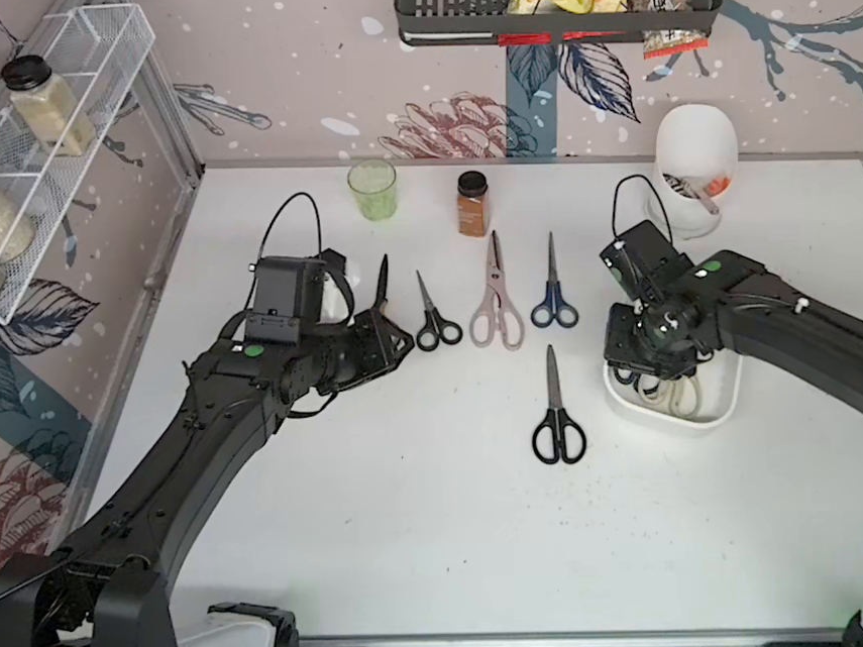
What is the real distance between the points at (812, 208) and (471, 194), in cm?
55.4
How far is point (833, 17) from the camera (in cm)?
110.8
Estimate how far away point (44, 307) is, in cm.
90.6
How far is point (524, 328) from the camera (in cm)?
102.5
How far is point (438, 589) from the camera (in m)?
0.82
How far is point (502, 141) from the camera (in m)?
1.26
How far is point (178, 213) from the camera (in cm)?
123.0
